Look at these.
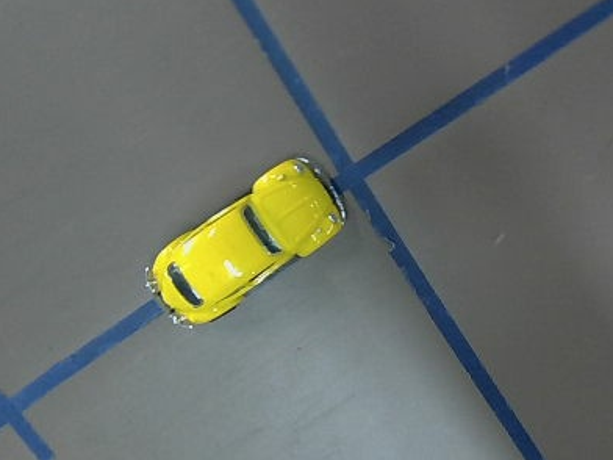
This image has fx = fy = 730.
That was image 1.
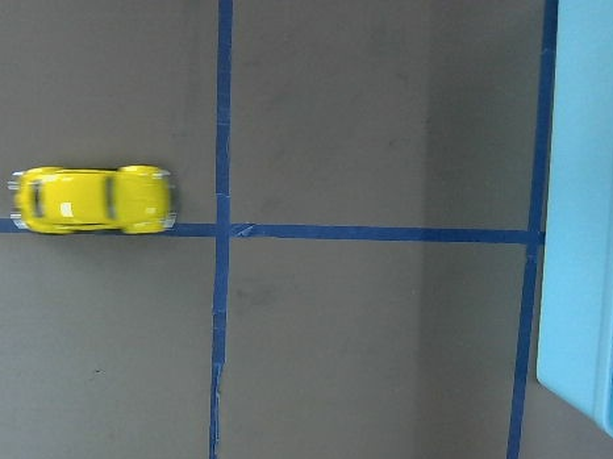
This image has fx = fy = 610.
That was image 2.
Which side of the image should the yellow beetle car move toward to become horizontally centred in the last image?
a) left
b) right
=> b
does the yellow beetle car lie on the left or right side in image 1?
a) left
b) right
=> a
